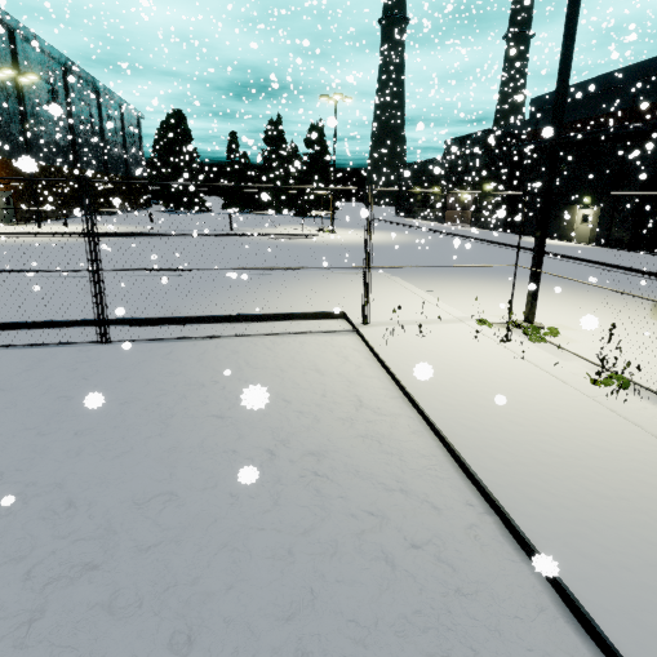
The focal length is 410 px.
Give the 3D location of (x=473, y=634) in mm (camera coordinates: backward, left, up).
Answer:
(-2924, -988, -2066)

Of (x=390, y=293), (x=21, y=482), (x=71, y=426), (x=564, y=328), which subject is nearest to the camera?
(x=21, y=482)

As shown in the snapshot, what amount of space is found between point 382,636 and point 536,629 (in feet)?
3.49

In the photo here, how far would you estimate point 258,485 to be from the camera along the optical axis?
430 centimetres

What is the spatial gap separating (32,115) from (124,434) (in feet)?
146

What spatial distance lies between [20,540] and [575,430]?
227 inches

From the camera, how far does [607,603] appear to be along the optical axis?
295 centimetres

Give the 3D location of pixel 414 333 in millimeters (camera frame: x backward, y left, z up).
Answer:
(-8494, -1796, -86)

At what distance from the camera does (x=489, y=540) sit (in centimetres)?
367

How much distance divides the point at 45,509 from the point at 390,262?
55.7ft

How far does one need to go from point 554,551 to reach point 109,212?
62139 millimetres

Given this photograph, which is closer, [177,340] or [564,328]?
[177,340]

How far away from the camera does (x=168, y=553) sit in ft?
11.6

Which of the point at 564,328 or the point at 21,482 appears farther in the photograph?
the point at 564,328

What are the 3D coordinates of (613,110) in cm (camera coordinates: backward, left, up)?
(-2514, -1843, 1410)

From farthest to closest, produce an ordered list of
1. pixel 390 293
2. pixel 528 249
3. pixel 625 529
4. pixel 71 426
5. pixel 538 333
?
pixel 528 249 > pixel 390 293 > pixel 538 333 > pixel 71 426 > pixel 625 529

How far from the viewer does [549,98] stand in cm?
3025

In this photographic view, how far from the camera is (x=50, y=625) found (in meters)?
2.99

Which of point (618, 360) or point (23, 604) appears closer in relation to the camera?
point (23, 604)

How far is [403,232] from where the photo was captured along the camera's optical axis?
35.7 m

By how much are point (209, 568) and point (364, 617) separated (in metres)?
1.24

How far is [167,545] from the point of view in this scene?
142 inches

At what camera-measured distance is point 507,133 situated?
43.8 metres
